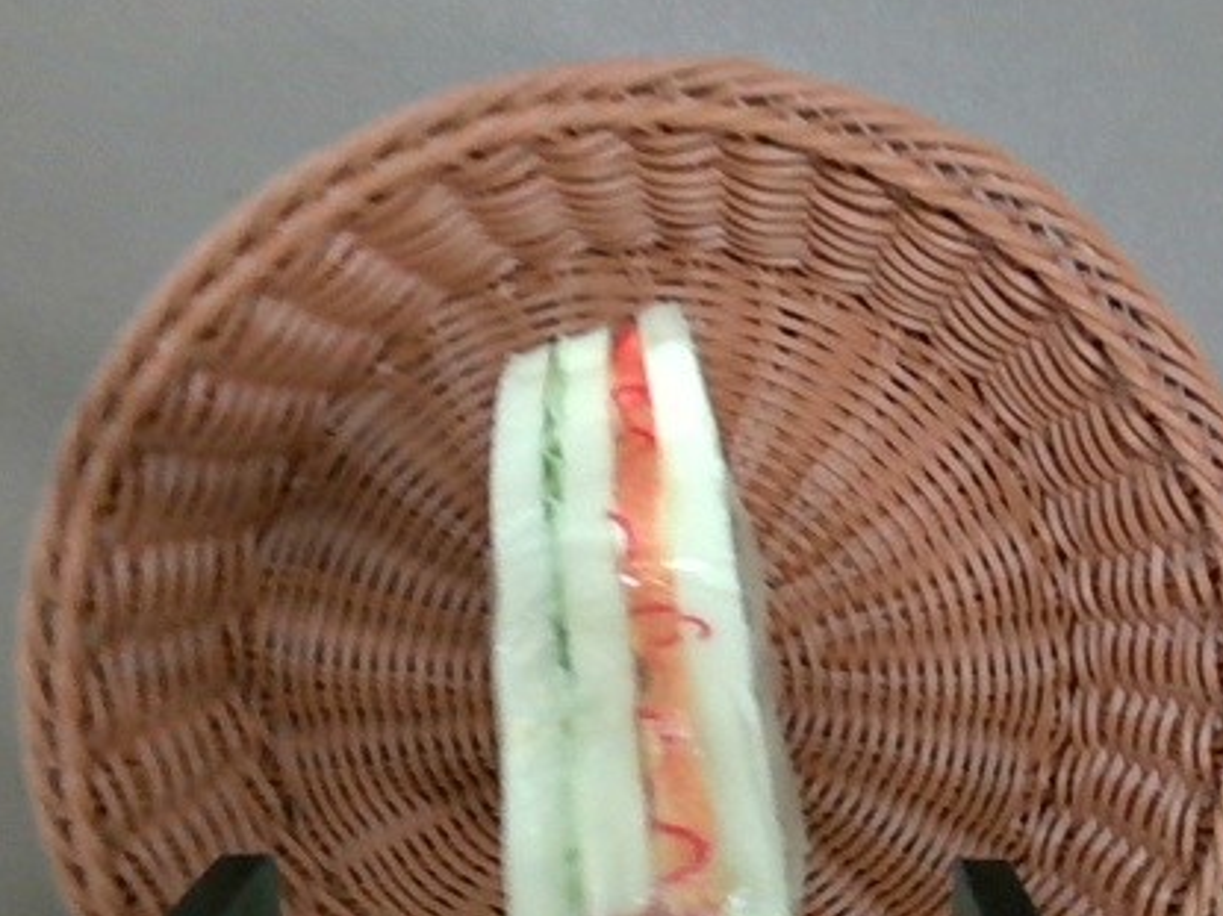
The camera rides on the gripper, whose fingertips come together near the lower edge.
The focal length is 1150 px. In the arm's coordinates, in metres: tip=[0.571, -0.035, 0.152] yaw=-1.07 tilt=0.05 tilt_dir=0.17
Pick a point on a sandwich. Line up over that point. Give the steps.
Sandwich: pixel (635, 670)
Going straight down, the gripper lands at: (635, 780)
Gap right in the image ≈ -0.001 m
Gap up in the image ≈ 0.015 m
Image right, in the arm's axes = (cos(yaw), sin(yaw)) = (cos(-1.07), sin(-1.07)) = (0.480, -0.877)
Image up, in the arm's axes = (-sin(yaw), cos(yaw)) = (0.877, 0.480)
Move = gap right · image right + gap up · image up = -0.001 · (0.480, -0.877) + 0.015 · (0.877, 0.480) = (0.013, 0.008) m
New position = tip + move = (0.571, -0.035) + (0.013, 0.008) = (0.584, -0.027) m
Distance to move = √(0.013² + 0.008²) = 0.015 m
Lined up to begin with (within 0.02 m)? 0.015 < 0.02, so yes
